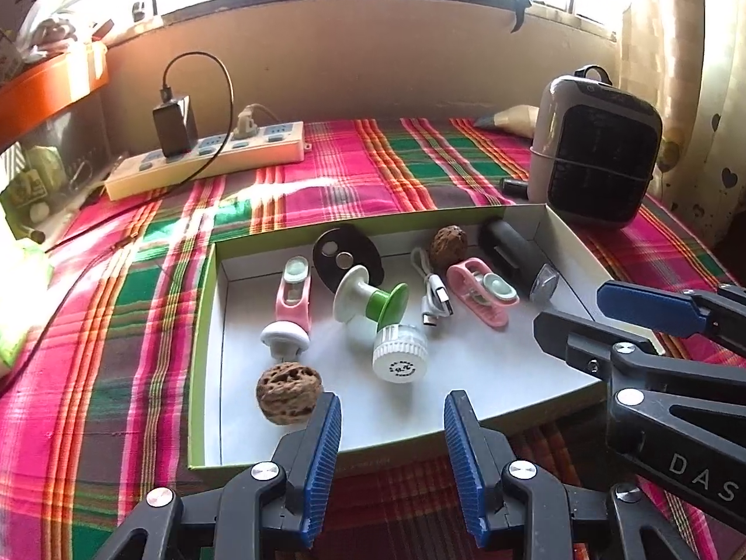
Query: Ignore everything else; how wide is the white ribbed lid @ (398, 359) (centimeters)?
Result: 2.6 cm
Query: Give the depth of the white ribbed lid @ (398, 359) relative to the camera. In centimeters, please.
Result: 16.7 cm
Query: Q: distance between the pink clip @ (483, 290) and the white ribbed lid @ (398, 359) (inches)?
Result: 2.8 in
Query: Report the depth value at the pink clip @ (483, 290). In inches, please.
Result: 8.0 in
